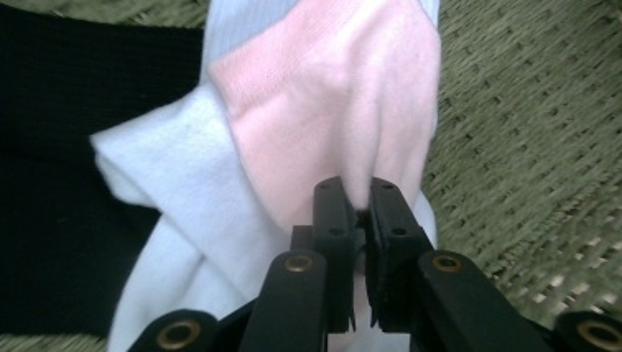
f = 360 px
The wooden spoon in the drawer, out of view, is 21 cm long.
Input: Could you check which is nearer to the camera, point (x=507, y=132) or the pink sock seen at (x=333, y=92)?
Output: pink sock seen at (x=333, y=92)
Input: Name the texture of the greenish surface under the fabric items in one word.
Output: Woven
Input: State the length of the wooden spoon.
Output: 21 cm
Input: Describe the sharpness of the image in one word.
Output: Soft
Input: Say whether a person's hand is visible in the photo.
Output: No, none is visible.
